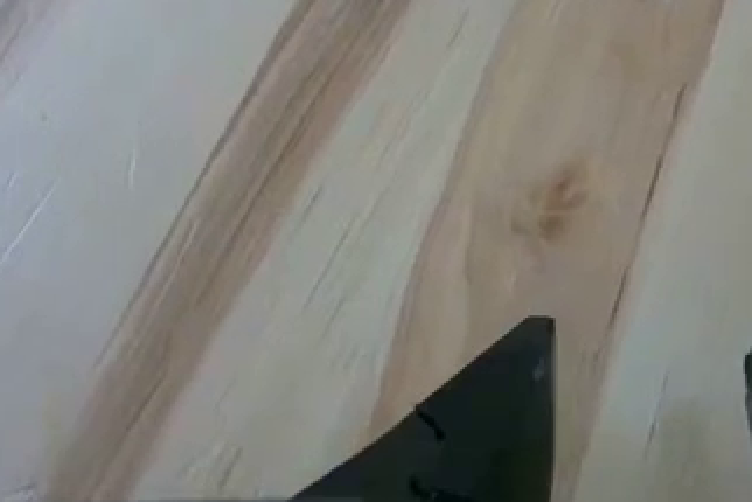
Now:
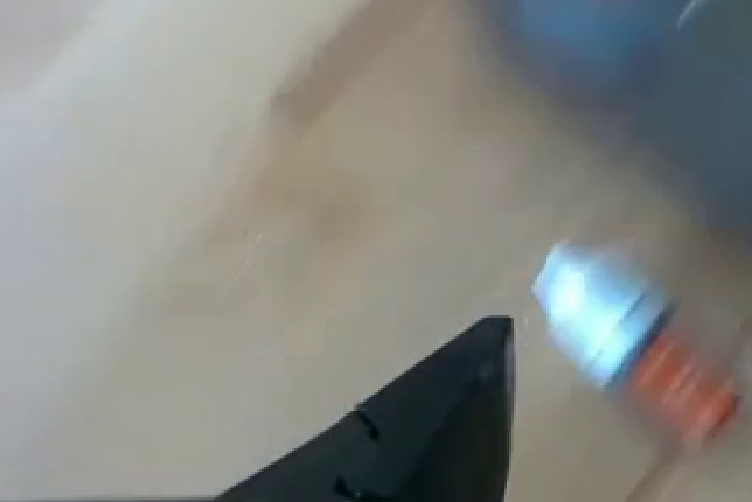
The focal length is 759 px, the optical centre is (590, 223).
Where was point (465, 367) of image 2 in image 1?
on the gripper
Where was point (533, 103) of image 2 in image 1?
out of view
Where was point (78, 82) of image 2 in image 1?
out of view
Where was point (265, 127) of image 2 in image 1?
out of view
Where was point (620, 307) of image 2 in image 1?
out of view
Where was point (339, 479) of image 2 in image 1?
on the gripper
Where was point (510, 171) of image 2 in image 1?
out of view
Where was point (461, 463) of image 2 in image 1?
on the gripper
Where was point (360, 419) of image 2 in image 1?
on the gripper
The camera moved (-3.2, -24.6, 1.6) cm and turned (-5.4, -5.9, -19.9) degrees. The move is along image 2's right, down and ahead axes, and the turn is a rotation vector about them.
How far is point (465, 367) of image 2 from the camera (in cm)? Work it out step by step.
Match in image 1: it moves with the camera, so can't triangulate
Estimated depth: about 8.6 cm
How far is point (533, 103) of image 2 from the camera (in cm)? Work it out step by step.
Match in image 1: out of view, so can't triangulate
Estimated depth: about 18.7 cm
